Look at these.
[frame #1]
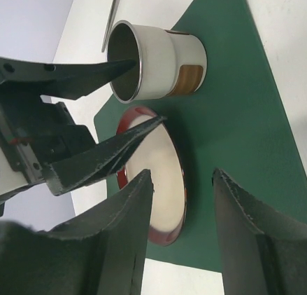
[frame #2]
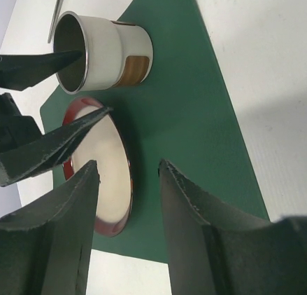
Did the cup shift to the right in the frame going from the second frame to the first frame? Yes
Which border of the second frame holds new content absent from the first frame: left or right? Right
